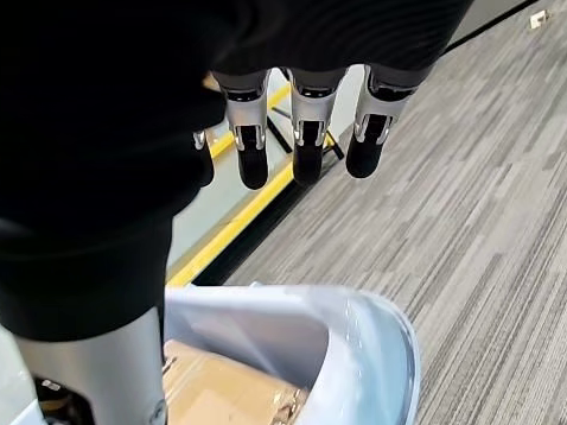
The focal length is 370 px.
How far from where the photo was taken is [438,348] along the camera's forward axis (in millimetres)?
683

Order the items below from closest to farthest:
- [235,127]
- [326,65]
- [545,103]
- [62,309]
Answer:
[62,309] → [326,65] → [235,127] → [545,103]

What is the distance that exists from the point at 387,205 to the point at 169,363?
1071mm

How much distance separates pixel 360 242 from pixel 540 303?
589mm

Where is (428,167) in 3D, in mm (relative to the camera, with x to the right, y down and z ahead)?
(499, -149, 1298)

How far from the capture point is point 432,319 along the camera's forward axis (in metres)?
0.743

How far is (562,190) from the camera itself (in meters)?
0.813

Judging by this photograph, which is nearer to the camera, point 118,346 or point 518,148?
point 118,346

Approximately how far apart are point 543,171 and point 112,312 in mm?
1063

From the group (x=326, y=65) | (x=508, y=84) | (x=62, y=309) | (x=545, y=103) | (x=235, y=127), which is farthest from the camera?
(x=508, y=84)

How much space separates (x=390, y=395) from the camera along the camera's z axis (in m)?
0.109

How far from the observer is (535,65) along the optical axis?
4.674 ft

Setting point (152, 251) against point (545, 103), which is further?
point (545, 103)

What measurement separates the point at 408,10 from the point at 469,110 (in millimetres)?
1607

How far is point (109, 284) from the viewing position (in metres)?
0.058

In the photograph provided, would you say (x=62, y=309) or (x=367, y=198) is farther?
(x=367, y=198)

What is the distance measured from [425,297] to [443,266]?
0.093 m

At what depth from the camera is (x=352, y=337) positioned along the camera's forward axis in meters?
0.123

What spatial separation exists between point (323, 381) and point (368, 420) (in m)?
0.017

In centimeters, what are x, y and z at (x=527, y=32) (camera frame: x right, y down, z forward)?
(112.3, -82.4, 178.3)

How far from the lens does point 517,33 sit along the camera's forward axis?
6.109 feet

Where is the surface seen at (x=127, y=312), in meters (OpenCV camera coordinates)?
(-0.026, 0.017, 0.063)

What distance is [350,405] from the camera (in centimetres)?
10.4
